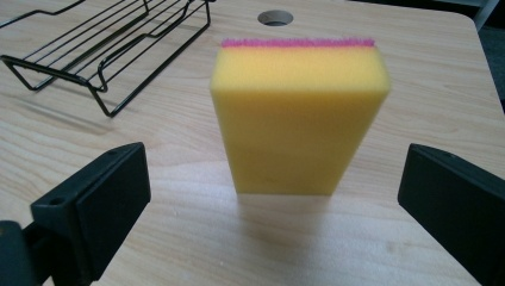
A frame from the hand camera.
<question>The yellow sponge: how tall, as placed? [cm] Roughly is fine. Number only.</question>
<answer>11</answer>
